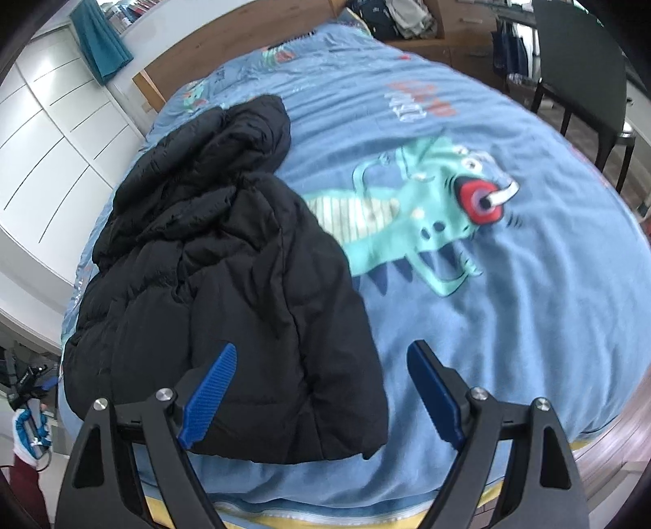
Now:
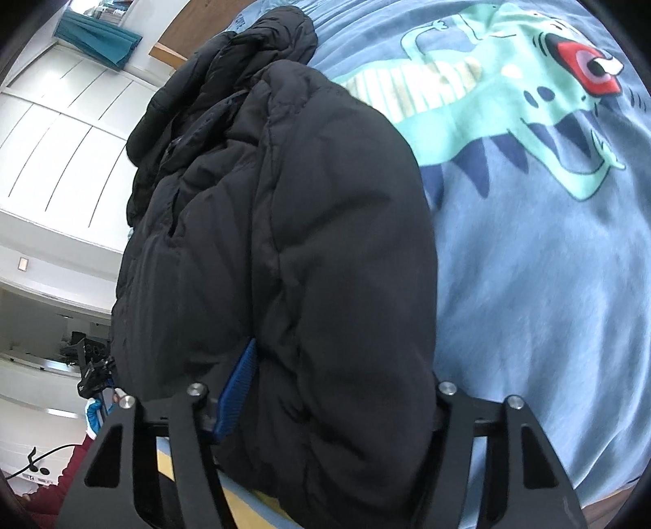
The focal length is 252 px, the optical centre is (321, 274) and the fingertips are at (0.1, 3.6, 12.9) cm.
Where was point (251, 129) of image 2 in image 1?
[246, 229]
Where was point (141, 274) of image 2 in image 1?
[144, 318]
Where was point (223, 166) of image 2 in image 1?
[226, 252]
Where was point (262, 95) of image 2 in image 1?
[265, 208]
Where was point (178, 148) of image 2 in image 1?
[180, 223]
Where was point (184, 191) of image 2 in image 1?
[186, 262]
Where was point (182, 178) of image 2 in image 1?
[184, 251]
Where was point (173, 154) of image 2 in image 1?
[175, 226]
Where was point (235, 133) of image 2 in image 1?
[232, 228]
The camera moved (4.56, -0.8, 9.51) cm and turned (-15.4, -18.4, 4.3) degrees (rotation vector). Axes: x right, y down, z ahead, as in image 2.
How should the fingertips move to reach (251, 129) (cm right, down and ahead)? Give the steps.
Match in image 1: (246, 229)
Lens distortion: too large to triangulate
Depth by eye ≈ 14.5 cm
Right of the camera ≈ -4.8 cm
Down from the camera ≈ -9.8 cm
Offset = (right, down, depth) − fingertips = (-4.8, -9.8, 14.5) − (0.1, 3.6, 12.9) = (-4.9, -13.4, 1.6) cm
Between the fingers? no
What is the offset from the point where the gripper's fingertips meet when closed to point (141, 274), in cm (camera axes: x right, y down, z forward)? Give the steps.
Match in image 1: (144, 318)
Lens distortion: noticeable, but triangulation still works here
Without the rotation = (144, 318) rotated by (15.4, 18.4, -4.3) degrees = (248, 256)
Disparity in x = 248 − 141 = 107 px
Pixels from centre = 248 − 321 = -73 px
Depth = (focal length × move right − pixels from centre × move ahead) ÷ disparity = (252 × 4.56 − (-73) × 9.51) ÷ 107 = (1149.12 − (-694.23)) ÷ 107 = 1843.35 ÷ 107 = 17.2 cm
Right of the camera ≈ -15.2 cm
Down from the camera ≈ -0.1 cm
Offset = (right, down, depth) − fingertips = (-15.2, -0.1, 17.2) − (0.1, 3.6, 12.9) = (-15.3, -3.7, 4.3) cm
Between the fingers? no
